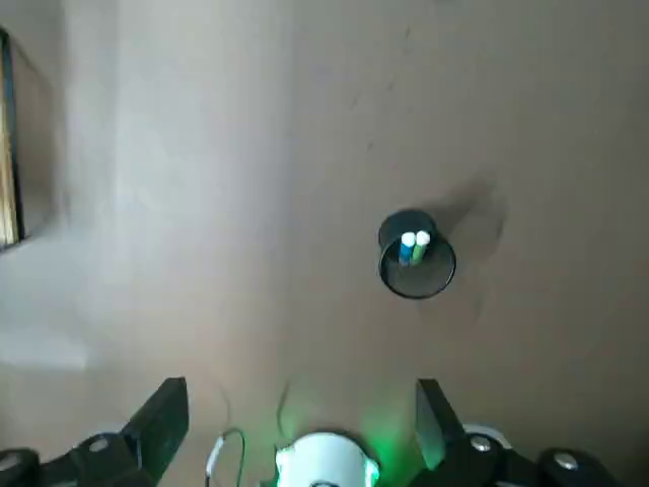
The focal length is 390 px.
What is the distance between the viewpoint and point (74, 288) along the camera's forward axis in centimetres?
63.0

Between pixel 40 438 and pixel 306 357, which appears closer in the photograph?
pixel 306 357

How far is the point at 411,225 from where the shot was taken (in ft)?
1.661

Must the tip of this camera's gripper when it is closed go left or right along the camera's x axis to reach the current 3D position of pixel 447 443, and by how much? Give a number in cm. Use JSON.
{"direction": "right", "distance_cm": 4.1}

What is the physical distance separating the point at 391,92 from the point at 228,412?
0.589m

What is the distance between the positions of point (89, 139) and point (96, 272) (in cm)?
20.7

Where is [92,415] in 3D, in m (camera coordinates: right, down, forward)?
(-0.435, 0.318, 0.727)

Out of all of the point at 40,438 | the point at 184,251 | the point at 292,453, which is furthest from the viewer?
the point at 40,438

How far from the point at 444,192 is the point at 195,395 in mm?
539

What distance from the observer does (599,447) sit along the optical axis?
25.99 inches

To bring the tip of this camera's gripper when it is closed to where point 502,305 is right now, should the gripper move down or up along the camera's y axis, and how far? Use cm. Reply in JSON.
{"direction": "down", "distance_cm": 3.6}

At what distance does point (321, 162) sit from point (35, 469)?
0.467 m

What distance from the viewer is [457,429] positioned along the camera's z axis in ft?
0.347

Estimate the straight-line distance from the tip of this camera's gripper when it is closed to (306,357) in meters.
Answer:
0.503

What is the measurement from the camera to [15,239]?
23.47 inches

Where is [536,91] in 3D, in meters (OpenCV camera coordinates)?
(0.257, -0.187, 0.474)

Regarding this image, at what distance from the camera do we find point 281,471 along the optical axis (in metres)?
0.718

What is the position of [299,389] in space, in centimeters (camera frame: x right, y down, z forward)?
(-4.4, 24.4, 66.6)

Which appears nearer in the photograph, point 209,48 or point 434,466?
point 434,466

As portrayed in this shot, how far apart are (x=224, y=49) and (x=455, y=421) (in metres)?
0.504

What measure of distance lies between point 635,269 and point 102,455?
663 millimetres

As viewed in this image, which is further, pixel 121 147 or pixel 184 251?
pixel 184 251

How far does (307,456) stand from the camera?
0.670 meters

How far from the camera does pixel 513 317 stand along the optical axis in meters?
0.585

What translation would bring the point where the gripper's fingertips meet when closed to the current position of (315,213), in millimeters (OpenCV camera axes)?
(-5, -99, 397)

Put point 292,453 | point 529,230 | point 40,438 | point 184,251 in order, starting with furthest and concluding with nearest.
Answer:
point 40,438 > point 292,453 > point 184,251 > point 529,230

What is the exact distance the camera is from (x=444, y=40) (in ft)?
1.519
